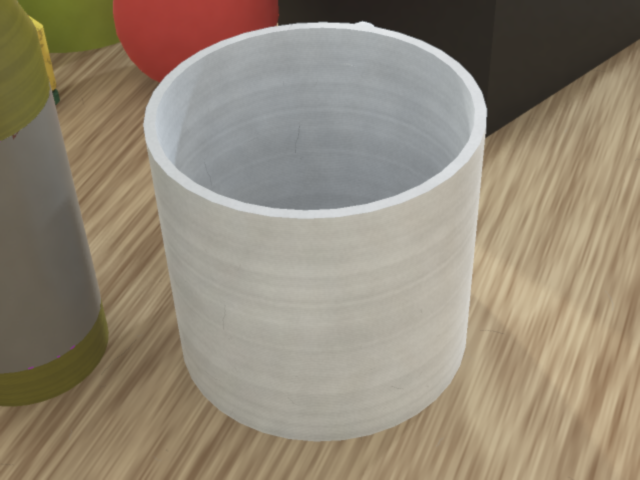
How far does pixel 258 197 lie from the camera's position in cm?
33.9

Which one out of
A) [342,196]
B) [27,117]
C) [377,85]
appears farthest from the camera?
[342,196]

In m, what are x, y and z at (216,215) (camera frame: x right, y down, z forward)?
(-0.025, -0.006, 0.247)

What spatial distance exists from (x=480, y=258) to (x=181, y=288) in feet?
0.375

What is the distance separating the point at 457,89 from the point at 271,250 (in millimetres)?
77

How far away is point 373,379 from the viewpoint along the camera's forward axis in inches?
11.00

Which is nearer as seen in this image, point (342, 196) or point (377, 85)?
point (377, 85)

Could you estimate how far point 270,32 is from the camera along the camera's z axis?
0.303 meters

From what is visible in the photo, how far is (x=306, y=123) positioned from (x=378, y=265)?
8.8 cm

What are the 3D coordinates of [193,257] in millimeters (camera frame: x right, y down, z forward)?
(-33, 4, 265)

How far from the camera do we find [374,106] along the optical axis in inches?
12.50

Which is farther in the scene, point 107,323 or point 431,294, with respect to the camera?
point 107,323

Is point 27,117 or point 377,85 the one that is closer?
point 27,117

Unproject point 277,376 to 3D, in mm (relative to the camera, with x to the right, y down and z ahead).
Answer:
(-11, 37, 278)

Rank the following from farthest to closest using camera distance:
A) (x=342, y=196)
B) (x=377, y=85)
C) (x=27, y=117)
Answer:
(x=342, y=196) → (x=377, y=85) → (x=27, y=117)

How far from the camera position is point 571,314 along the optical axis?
32.8 cm

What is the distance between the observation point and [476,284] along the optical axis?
340 millimetres

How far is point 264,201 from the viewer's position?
1.122ft

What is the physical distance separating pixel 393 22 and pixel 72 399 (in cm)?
19.5

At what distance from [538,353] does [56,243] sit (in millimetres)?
147

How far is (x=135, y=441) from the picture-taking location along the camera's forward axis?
29.6 cm

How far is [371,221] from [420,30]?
0.174m

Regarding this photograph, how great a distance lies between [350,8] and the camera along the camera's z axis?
1.381 ft
